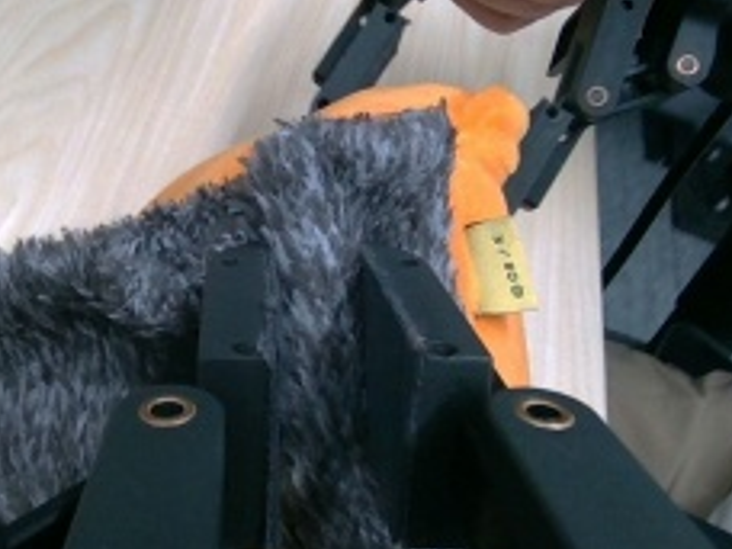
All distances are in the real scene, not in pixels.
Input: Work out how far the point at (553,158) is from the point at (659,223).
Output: 129.6 centimeters.
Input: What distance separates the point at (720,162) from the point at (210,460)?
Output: 163.0 centimeters.
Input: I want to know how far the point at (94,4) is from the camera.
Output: 30.7 centimeters.
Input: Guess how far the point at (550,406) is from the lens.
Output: 7.5 centimeters.
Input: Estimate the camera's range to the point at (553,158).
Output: 17.8 centimeters.
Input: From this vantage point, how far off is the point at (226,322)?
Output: 7.7 centimeters.
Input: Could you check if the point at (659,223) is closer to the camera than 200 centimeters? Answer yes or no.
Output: Yes.
